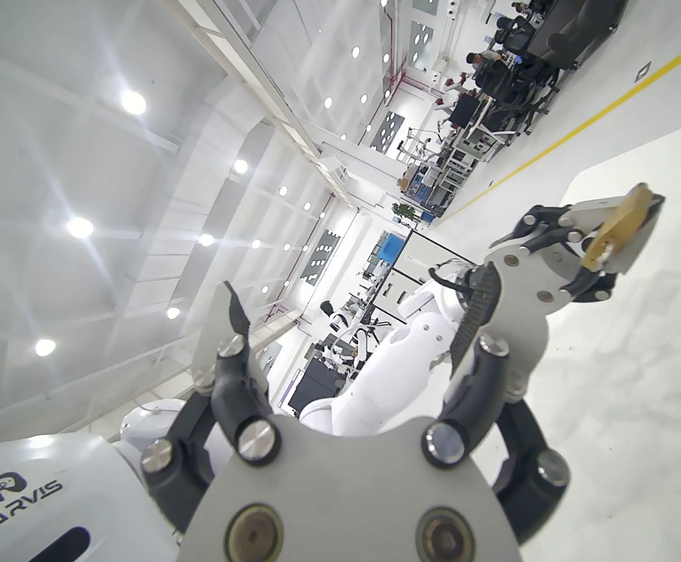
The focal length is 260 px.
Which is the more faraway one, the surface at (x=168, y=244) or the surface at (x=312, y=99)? the surface at (x=312, y=99)
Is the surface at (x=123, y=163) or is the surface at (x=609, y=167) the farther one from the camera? the surface at (x=123, y=163)
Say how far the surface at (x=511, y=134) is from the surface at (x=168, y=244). 5.97 m
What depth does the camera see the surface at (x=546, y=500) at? 0.06 m
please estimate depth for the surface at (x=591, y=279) 0.17 m
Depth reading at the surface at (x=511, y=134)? 4.27 m
